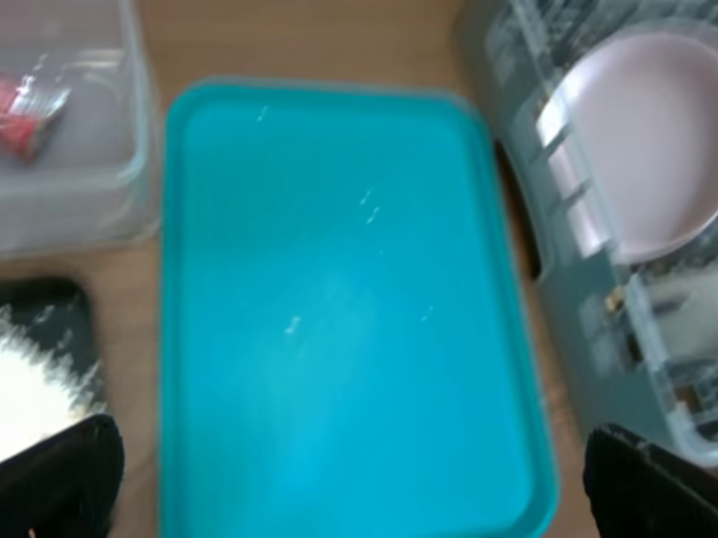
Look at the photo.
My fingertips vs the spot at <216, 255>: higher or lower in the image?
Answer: Lower
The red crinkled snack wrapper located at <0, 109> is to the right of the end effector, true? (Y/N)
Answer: N
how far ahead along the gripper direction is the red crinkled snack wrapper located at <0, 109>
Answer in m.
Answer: Approximately 0.327 m
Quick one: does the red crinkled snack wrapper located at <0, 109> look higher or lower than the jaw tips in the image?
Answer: Higher
